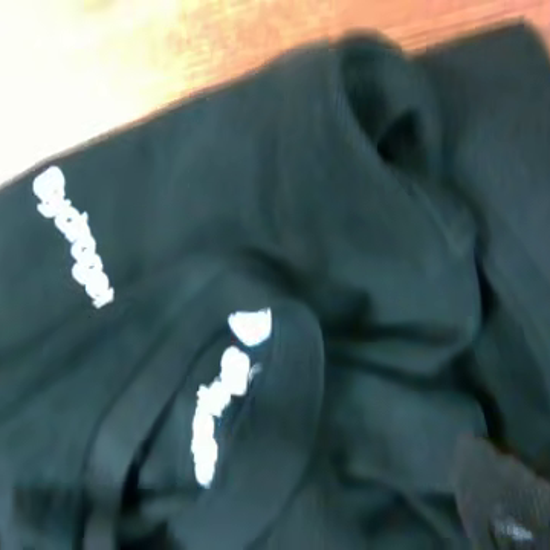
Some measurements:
(1) What lateral and vertical jog brings the TCP onto the line toward the black garment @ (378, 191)?
Solution: right: 5.2 centimetres and up: 2.6 centimetres
(2) Advance the TCP 5 centimetres along its approach direction: would it remain short of the black garment? Return a boolean.
Solution: true
